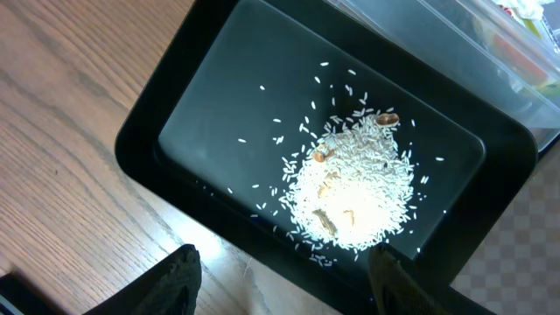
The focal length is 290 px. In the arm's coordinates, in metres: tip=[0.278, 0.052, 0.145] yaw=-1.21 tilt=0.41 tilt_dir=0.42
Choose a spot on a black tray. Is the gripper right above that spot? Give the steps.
Black tray: at (181, 154)
Going straight down, the gripper lands at: (286, 188)
Gap right in the image ≈ -0.093 m
Gap up in the image ≈ 0.029 m
Image right, in the arm's axes = (cos(yaw), sin(yaw)) = (cos(-1.21), sin(-1.21)) = (0.353, -0.936)
Image up, in the arm's axes = (-sin(yaw), cos(yaw)) = (0.936, 0.353)
Move = gap right × image right + gap up × image up = -0.093 × (0.353, -0.936) + 0.029 × (0.936, 0.353) = (-0.006, 0.097) m
Target = tip + move = (0.278, 0.052) + (-0.006, 0.097) = (0.272, 0.149) m
Distance to move = √((-0.006)² + 0.097²) = 0.097 m
Lined up (within 0.02 m)? 0.097 ≥ 0.02, so no
